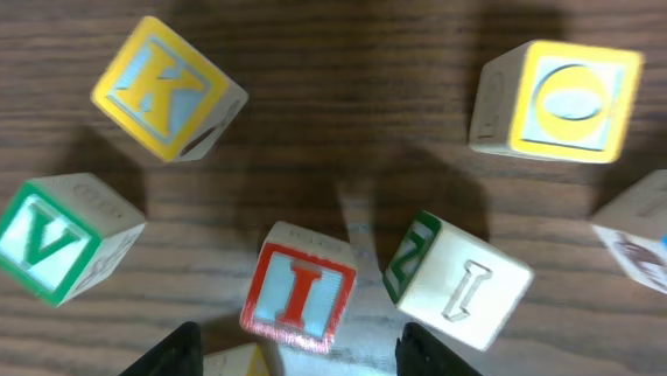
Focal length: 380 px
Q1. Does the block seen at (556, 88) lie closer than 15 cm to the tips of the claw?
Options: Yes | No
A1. Yes

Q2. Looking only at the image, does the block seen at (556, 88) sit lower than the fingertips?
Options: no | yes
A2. no

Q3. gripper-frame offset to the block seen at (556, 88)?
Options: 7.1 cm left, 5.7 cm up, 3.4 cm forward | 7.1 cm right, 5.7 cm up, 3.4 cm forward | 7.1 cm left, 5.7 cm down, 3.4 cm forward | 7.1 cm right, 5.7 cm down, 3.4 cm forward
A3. 7.1 cm right, 5.7 cm up, 3.4 cm forward

